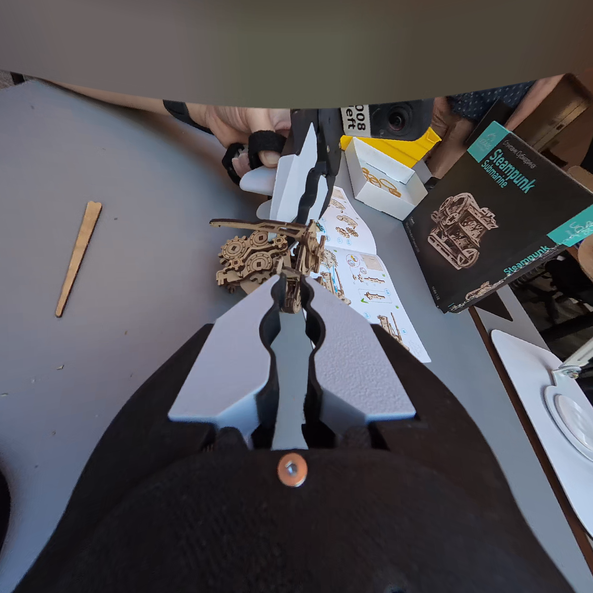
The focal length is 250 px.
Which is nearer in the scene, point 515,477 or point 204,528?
point 204,528

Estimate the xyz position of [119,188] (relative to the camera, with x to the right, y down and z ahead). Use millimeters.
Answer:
(-157, -96, 221)

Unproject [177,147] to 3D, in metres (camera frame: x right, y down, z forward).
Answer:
(-0.139, -0.174, 0.291)

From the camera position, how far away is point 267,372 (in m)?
0.076

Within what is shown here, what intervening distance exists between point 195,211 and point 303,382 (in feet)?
0.628

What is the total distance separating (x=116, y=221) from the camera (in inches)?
7.90

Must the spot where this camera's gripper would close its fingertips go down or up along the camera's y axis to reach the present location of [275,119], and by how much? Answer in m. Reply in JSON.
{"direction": "up", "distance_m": 0.143}

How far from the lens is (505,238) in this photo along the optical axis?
0.273m

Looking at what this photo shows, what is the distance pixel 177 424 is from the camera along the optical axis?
0.205ft

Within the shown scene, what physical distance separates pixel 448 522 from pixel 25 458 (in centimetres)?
16.6

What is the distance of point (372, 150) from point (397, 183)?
3.71 inches

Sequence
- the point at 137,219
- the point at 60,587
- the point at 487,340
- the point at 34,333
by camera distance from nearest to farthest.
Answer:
the point at 60,587 < the point at 34,333 < the point at 137,219 < the point at 487,340

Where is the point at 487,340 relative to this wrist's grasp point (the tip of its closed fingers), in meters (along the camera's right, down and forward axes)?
(0.265, 0.074, 0.190)

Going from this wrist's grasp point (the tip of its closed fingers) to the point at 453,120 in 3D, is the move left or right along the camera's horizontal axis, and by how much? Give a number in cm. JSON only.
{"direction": "right", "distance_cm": 91.1}

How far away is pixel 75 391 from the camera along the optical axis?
0.132 metres

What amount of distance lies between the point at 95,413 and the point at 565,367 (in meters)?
0.523

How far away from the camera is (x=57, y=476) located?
0.370 feet

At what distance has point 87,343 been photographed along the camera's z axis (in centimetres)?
14.6

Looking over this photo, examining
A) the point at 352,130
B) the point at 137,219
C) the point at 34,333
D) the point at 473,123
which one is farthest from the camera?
the point at 473,123

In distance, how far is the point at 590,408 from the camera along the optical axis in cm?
34.5

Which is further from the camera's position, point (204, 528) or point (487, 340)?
point (487, 340)

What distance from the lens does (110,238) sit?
190 mm

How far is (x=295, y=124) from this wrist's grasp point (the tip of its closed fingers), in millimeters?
121

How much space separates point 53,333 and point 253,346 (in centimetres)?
13.6

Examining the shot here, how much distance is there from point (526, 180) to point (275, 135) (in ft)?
0.897

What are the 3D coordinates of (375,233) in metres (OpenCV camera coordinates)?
(0.121, -0.096, 0.381)
